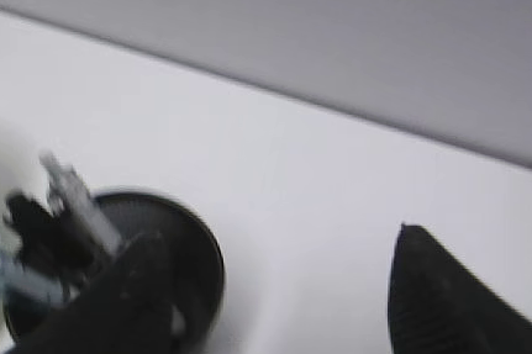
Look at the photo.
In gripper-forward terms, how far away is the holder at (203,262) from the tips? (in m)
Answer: 0.109 meters
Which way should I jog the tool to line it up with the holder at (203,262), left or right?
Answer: Left
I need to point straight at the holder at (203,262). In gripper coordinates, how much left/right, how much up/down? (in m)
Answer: Left by 0.032 meters, then down by 0.071 meters
